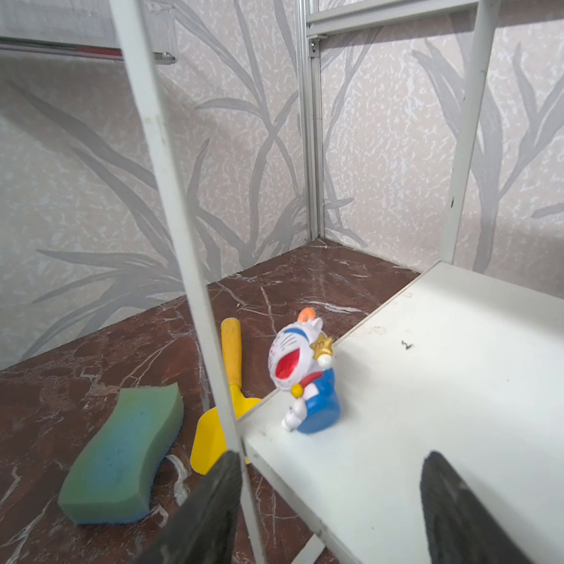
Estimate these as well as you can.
Stretching a string straight from the camera to each, which of the green sponge or the white-blue figurine needs less string? -> the white-blue figurine
In a depth map coloured red for near and blue for far, would the white-blue figurine be bluer than the green sponge? -> no
Would at least one of these be false in the camera view: 'the green sponge is right of the gripper', 'the gripper is left of the green sponge'? -> yes
Which way should the green sponge slide to get farther from the centre of the photo, left or right? -> left
